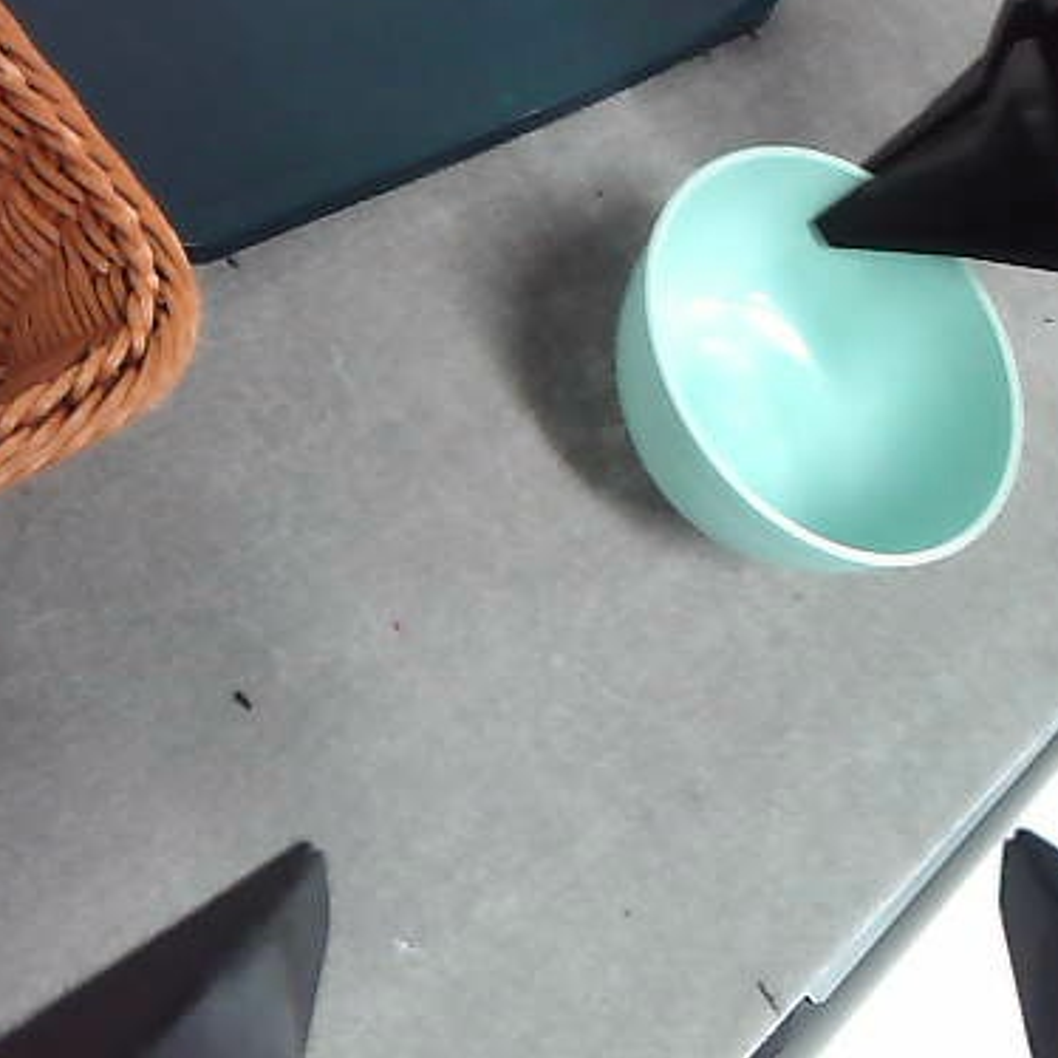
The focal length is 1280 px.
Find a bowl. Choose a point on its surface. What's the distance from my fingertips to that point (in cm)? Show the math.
Where the fingertips would meet: pixel (679, 873), depth ≈ 12.3 cm
Bowl: pixel (833, 405), depth ≈ 40.3 cm
Ahead = object depth − fingertip depth = 40.3 − 12.3 = 28.0 cm
Right of the fingertips ≈ 5.1 cm
Down from the fingertips ≈ -8.0 cm
Total distance = √(ahead² + right² + down²) = √(28.0² + 5.1² + (-8.0)²) = 29.6 cm
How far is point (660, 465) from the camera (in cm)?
34.9
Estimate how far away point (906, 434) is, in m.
0.39
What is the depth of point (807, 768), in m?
0.38
